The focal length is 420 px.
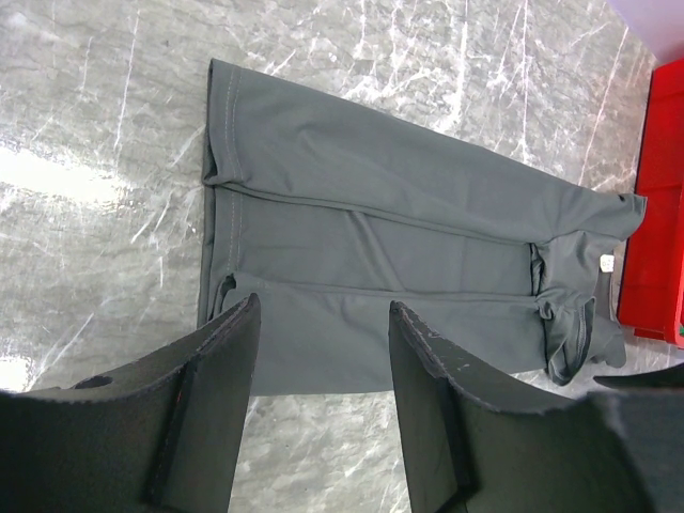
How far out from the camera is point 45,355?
0.24 meters

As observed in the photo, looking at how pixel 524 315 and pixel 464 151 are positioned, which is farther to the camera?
pixel 524 315

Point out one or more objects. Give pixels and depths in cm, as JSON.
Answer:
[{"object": "shirt", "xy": [374, 246], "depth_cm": 35.8}]

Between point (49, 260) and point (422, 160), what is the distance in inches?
11.77

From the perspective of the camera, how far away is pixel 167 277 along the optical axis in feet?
0.90

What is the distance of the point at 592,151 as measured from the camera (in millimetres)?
558

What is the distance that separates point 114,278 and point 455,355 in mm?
234

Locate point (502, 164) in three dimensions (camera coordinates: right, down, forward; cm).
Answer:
(17.5, -10.2, 44.8)

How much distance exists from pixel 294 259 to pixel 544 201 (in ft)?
1.08

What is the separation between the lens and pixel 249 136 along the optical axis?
0.29 meters

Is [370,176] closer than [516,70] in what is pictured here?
Yes

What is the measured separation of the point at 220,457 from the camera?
4.11 inches

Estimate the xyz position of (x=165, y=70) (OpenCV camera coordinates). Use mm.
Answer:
(-114, -123, 270)

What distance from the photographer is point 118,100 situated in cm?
25.6

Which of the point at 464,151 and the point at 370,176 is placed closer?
the point at 370,176

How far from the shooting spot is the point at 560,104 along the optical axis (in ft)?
1.68

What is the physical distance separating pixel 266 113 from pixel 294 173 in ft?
0.15

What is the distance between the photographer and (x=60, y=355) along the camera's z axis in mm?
245
